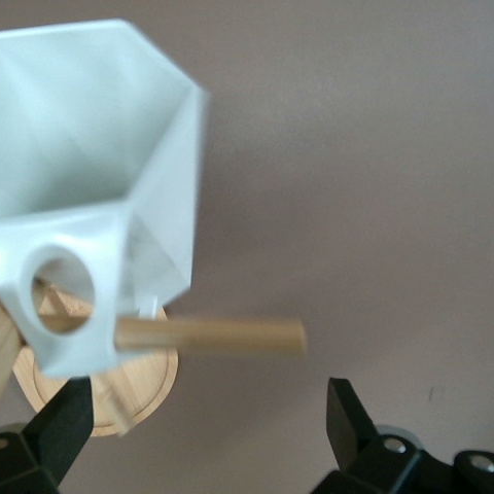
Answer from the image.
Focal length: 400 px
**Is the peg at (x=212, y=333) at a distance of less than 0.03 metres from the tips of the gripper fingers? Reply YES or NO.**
NO

